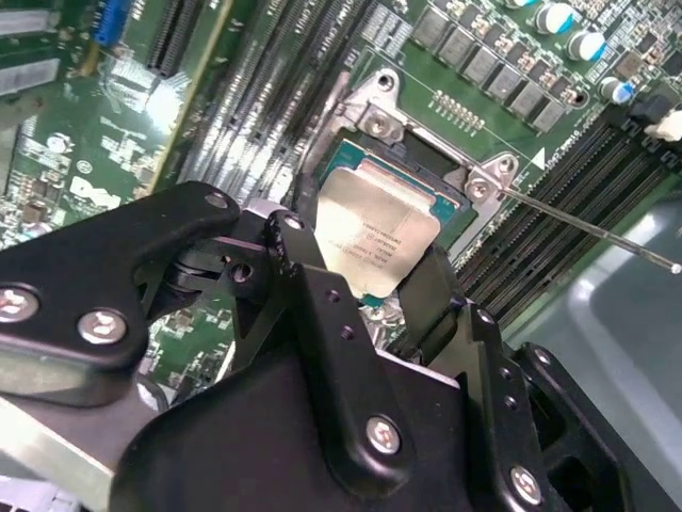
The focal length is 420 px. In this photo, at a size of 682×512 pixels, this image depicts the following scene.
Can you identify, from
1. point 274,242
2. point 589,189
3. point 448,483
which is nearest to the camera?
point 448,483

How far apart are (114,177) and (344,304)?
12.9 cm

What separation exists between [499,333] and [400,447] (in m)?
0.07

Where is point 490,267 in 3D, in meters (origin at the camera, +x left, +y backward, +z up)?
(-0.066, -0.184, -0.006)

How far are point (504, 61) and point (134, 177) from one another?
14.5 cm

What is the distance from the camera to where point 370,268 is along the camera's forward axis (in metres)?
0.15

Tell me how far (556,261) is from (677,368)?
0.192 feet

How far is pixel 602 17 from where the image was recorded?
0.14 metres

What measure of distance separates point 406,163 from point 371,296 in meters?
0.05

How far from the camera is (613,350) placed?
0.527 feet

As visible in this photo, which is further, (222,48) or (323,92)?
(323,92)

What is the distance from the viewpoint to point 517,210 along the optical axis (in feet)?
0.56

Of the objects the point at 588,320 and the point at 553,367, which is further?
the point at 588,320

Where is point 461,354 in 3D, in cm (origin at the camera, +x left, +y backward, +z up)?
(-3.0, -10.5, -2.5)

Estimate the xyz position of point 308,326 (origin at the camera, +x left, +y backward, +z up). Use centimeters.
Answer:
(0.6, -7.7, -1.3)

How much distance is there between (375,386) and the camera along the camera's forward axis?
0.07 meters

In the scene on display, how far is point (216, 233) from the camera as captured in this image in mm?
100

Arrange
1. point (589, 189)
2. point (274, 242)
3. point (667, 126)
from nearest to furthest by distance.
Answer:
point (274, 242) → point (667, 126) → point (589, 189)

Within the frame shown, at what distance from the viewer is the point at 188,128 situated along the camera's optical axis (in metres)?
0.14

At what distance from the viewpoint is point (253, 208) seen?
121mm

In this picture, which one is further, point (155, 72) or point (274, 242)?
point (155, 72)

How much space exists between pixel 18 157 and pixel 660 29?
0.774 ft

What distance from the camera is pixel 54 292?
6.1cm
